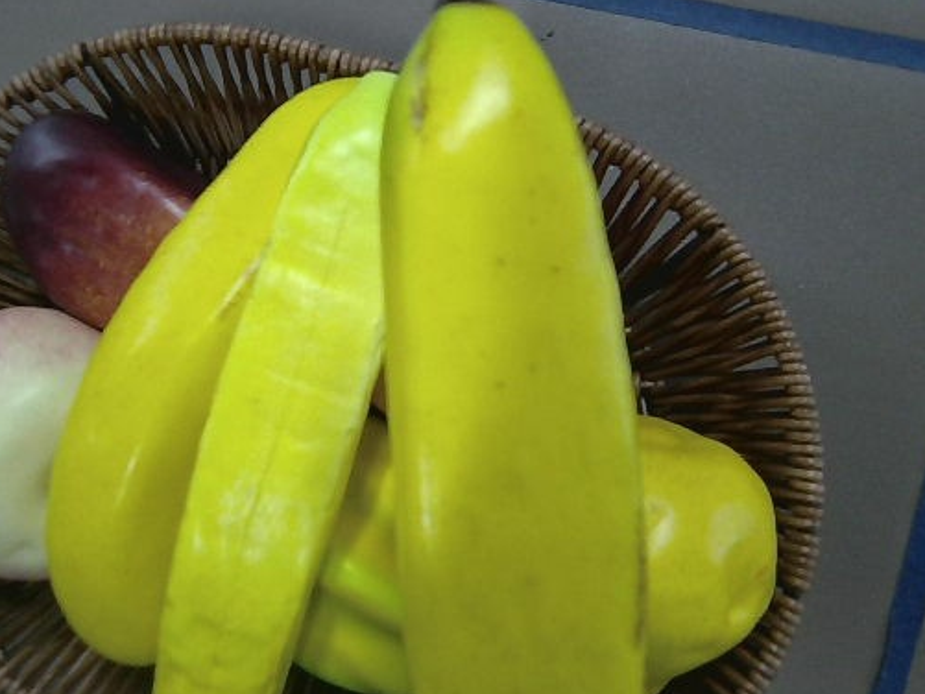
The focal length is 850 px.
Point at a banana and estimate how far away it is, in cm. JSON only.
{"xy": [124, 464], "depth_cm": 20.7}
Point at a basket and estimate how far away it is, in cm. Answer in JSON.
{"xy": [719, 364], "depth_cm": 25.8}
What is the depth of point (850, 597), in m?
0.27
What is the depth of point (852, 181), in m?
0.28
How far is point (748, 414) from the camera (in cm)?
25.3
